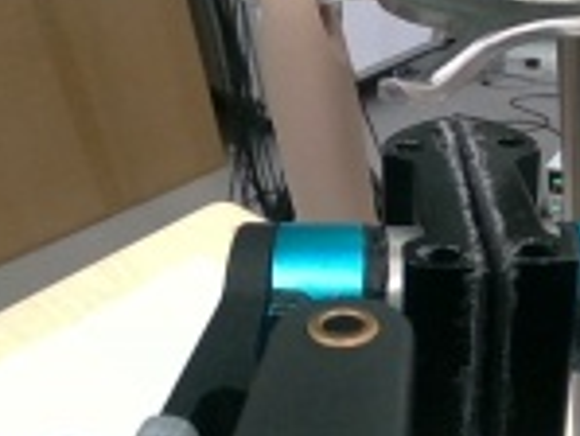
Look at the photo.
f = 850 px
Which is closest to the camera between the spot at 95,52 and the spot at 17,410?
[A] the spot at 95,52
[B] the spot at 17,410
B
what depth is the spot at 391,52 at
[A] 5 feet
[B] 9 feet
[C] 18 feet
B
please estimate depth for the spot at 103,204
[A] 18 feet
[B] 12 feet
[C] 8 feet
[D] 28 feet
C
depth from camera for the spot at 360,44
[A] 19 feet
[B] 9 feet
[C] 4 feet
B
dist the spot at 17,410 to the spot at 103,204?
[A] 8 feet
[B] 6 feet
B
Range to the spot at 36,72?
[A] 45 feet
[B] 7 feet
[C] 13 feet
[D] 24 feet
B
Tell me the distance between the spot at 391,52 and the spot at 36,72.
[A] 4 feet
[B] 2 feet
A
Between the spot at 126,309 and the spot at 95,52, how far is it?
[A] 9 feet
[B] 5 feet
B
